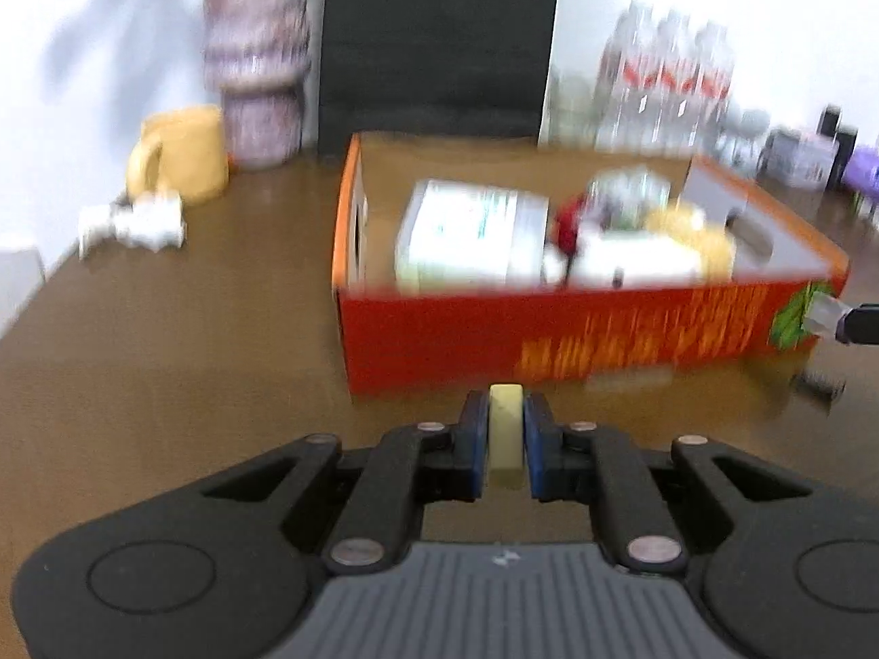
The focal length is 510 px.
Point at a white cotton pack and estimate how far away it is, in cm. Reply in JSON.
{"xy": [462, 233], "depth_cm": 28.7}
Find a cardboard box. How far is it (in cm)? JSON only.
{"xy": [477, 337], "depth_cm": 24.2}
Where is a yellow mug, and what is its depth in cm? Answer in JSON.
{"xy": [180, 154], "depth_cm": 40.6}
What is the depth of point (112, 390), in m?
0.22
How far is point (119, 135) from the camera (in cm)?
55.2
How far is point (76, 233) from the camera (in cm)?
59.8
